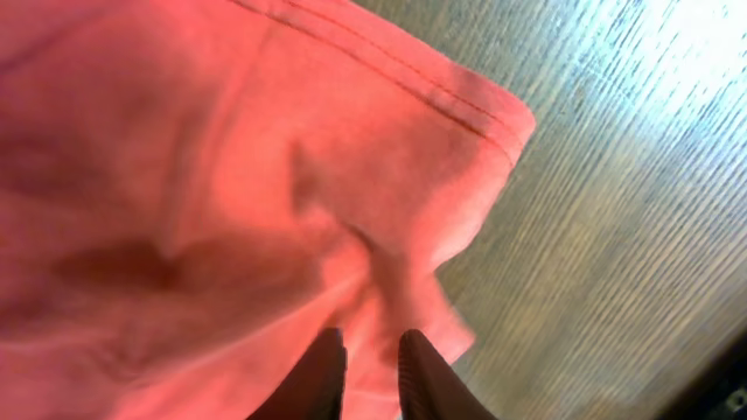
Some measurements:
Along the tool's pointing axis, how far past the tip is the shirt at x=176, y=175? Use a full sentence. Along where the gripper points, the separation between its tips and the shirt at x=176, y=175 is 5.2 centimeters.
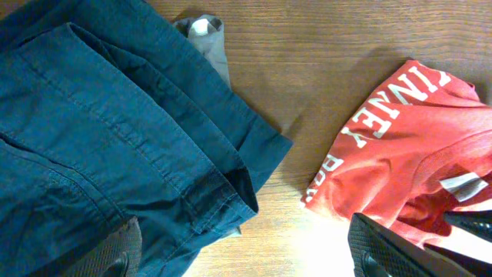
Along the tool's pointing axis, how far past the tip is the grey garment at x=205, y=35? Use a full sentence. Along where the gripper points, the separation between its tips and the grey garment at x=205, y=35 is 20.9 centimeters.
